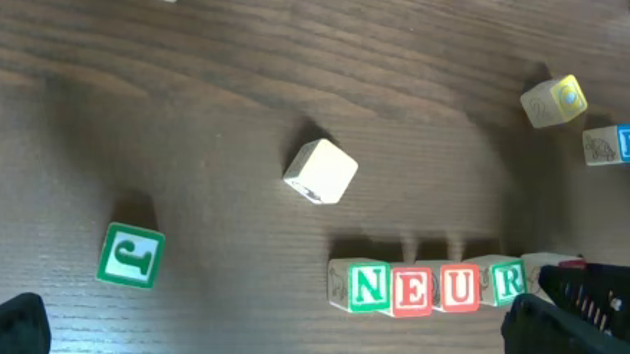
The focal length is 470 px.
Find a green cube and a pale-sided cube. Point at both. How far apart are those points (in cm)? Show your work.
Green cube: pixel (133, 248), depth ≈ 24.8 cm
Pale-sided cube: pixel (321, 170), depth ≈ 28.7 cm
Gap across the image ≈ 11.2 cm
Depth gap = 28.7 - 24.8 = 3.9 cm
Straight-line distance = √(gap across the image² + depth gap²) = √(11.2² + 3.9²) = 11.9 cm
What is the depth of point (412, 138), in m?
0.345
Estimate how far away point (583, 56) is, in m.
0.411
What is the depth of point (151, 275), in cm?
25.0
